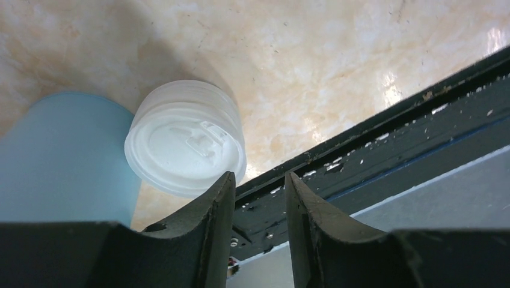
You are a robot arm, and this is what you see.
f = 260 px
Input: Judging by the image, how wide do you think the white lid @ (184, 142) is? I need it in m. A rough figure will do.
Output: My estimate is 0.09 meters.
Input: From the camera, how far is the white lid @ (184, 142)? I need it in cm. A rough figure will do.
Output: Its depth is about 20 centimeters.
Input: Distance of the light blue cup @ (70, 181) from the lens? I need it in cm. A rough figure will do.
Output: It's roughly 17 centimeters from the lens.
